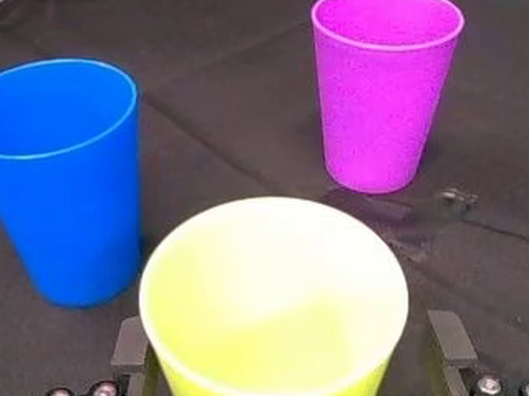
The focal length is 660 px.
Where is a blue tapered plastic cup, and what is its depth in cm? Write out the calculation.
Position in the image: (45, 130)
Endpoints: (42, 62), (48, 300)
Apparent span = √((48 − 42)² + (300 − 62)²) = 238 px
True span ≈ 9.3 cm
Distance = focal length × true span ÷ apparent span = 660 × 9.3 ÷ 238 = 25.8 cm
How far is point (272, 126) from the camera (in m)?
0.356
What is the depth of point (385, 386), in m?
0.225
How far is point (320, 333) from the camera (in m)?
0.191
